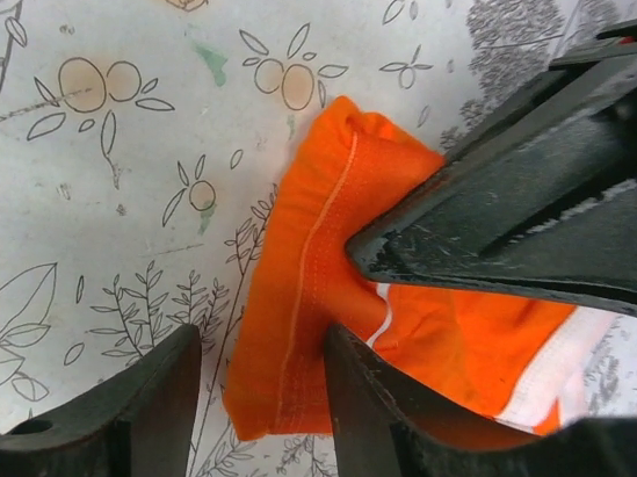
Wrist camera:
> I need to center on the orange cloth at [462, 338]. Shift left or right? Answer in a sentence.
With respect to the fingers, the orange cloth at [462, 338] is located on the right.
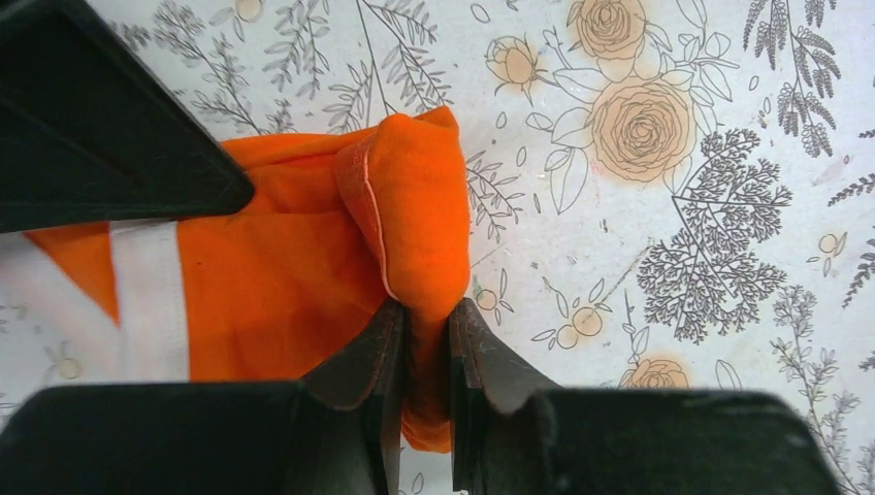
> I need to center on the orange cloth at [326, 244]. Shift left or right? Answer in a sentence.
With respect to the fingers, the orange cloth at [326, 244] is located on the left.
